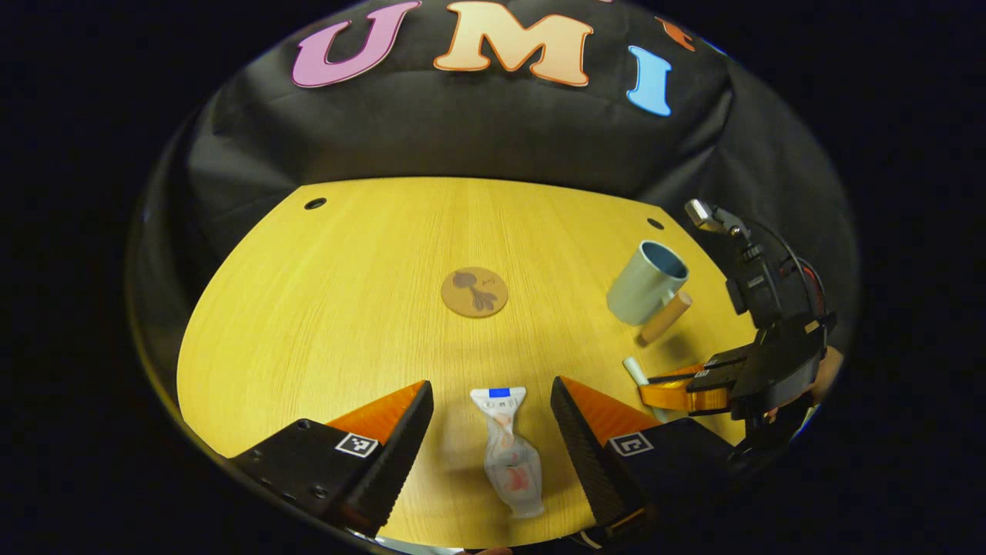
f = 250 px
Question: What's the grasp width for the coaster located at (474, 293), in centimetres?
Answer: around 8.0 centimeters

Question: Which is farther from the spot the photo was taken from, the toothpaste located at (508, 451) or the coaster located at (474, 293)?
Answer: the coaster

